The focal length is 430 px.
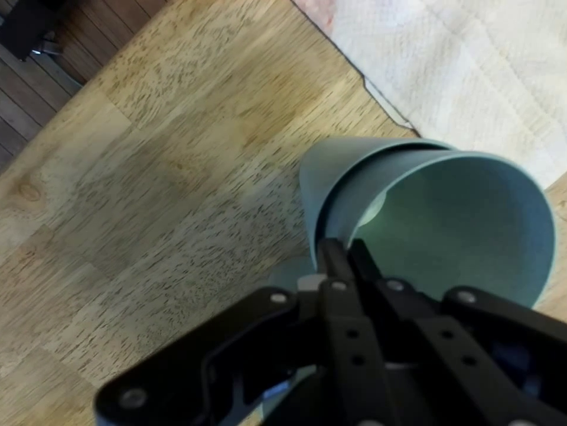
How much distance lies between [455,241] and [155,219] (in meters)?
0.20

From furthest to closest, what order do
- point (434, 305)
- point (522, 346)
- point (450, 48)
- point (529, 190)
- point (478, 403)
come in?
point (450, 48) → point (529, 190) → point (434, 305) → point (522, 346) → point (478, 403)

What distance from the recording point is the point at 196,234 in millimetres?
326

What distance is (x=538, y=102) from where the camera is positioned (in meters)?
0.33

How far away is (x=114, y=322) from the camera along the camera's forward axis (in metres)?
0.34

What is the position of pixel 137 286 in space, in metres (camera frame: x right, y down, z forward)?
(-0.114, 0.057, 0.332)

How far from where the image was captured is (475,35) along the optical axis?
1.003 feet

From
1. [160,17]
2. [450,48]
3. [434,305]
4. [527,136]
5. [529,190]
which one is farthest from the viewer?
[527,136]

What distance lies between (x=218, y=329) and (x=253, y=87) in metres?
0.22

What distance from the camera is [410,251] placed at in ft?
0.82

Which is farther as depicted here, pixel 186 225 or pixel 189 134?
pixel 186 225

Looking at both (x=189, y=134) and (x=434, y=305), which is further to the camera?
(x=189, y=134)

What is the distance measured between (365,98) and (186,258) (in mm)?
178

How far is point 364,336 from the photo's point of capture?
0.10 meters

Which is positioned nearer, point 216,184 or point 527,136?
point 216,184

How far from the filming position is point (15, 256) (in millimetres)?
311

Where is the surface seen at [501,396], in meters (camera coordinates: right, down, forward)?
(0.038, 0.032, 0.078)

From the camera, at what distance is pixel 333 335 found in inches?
3.83

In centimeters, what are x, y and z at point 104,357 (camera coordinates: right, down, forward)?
(-14.7, 11.8, 34.8)

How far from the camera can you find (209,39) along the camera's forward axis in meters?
0.28

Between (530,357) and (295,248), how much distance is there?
239 millimetres

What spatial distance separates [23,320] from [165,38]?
9.38 inches

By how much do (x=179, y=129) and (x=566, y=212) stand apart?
31.6cm
